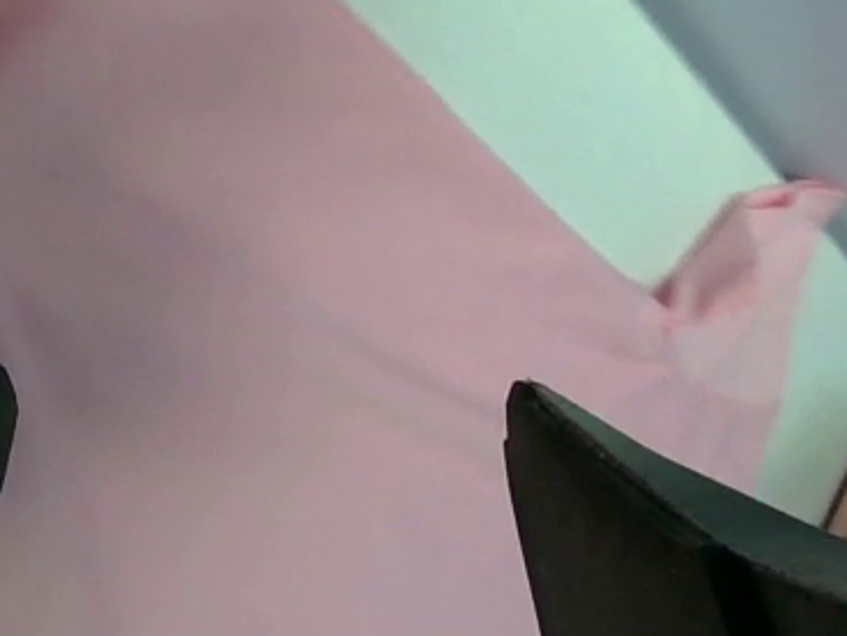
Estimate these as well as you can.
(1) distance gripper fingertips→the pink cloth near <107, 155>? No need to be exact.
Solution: roughly 104 mm
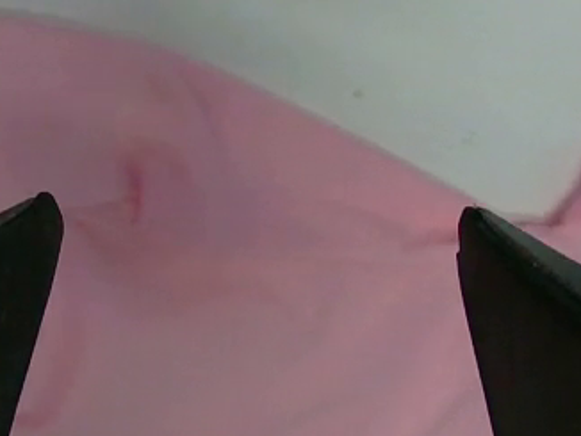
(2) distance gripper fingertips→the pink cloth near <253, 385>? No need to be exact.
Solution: roughly 256 mm
